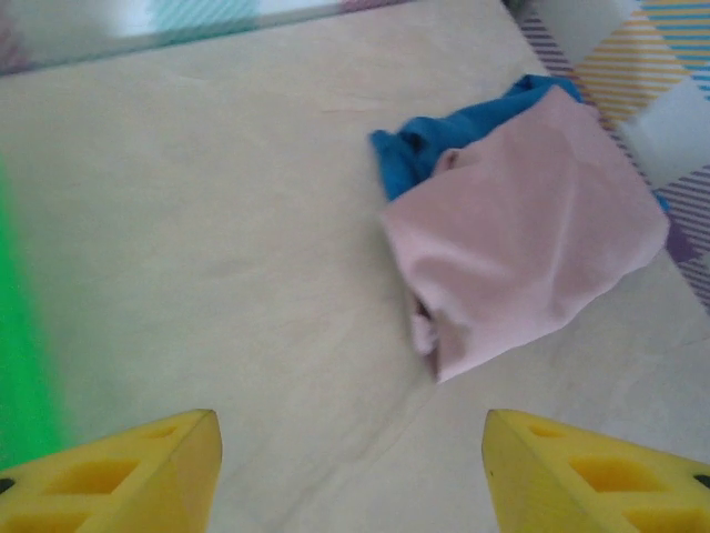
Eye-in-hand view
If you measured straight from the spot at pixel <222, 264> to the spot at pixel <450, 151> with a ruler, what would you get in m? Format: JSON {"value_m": 0.188}
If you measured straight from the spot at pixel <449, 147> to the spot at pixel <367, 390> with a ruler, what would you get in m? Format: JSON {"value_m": 0.198}
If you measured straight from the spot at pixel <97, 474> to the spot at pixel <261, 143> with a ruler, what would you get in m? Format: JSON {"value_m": 0.300}
